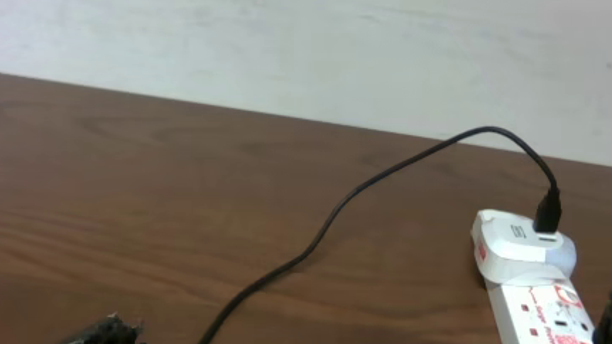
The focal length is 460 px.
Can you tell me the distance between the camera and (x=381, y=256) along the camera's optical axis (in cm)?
38.1

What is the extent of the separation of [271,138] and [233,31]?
14.5 cm

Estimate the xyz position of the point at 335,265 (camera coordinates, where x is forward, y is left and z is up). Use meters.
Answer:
(0.369, -0.025, -0.075)

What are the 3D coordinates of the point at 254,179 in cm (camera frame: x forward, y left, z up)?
(47.7, 5.0, -0.8)

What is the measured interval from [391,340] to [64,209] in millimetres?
296

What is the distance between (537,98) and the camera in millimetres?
565

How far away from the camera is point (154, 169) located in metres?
0.483

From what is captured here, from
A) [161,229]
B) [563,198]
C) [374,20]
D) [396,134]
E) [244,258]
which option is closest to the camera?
[244,258]

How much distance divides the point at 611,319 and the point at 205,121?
551 millimetres

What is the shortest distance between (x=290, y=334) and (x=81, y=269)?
0.164m

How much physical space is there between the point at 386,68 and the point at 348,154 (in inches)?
4.99

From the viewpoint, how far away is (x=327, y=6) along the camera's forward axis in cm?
55.8

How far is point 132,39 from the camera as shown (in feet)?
2.018

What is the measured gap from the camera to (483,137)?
1.971 ft

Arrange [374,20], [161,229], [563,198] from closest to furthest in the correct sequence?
[161,229]
[563,198]
[374,20]

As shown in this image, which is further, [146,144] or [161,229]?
[146,144]

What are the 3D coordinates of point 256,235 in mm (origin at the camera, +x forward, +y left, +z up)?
(398, 41, -54)

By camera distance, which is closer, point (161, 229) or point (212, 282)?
point (212, 282)

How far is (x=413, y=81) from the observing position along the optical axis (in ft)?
1.911

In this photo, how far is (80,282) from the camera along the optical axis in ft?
1.113

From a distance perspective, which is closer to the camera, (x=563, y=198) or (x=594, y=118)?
(x=563, y=198)

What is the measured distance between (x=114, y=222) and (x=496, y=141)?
1.530 feet

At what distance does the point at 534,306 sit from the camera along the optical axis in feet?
0.993
